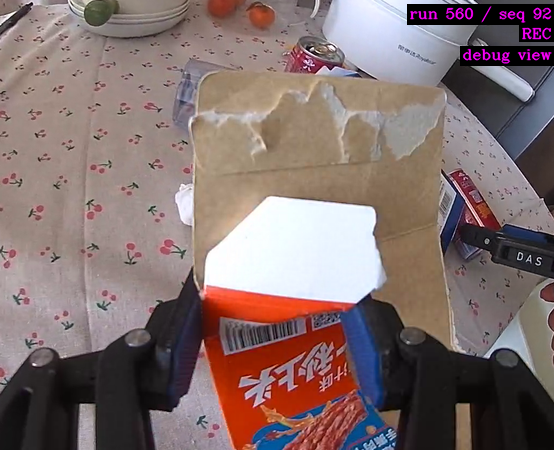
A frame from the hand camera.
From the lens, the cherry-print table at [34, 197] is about 19.8 centimetres away.
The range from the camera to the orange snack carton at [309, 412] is 11.4 centimetres.
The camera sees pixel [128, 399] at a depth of 5.7 centimetres.
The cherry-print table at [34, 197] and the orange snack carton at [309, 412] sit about 22.7 centimetres from each other.
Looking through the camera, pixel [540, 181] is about 73.5 centimetres away.
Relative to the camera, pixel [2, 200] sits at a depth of 18.3 centimetres.
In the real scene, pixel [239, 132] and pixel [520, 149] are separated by 70.4 centimetres, point to point.
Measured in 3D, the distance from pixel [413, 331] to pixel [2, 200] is 26.3 centimetres.
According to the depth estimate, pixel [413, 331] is 8.0 centimetres from the camera.
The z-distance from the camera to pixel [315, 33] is 46.9 centimetres.
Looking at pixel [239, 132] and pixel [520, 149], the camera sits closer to pixel [239, 132].
